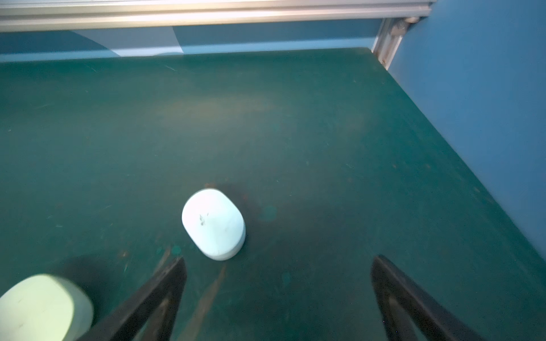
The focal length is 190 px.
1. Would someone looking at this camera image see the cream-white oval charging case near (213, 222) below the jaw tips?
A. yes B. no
B. no
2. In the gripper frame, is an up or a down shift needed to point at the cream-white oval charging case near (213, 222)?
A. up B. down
B. down
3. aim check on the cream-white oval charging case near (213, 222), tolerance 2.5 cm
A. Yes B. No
B. No
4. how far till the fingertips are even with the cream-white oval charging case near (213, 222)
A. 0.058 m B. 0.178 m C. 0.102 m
A. 0.058 m
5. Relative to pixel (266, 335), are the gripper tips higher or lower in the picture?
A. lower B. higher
B. higher
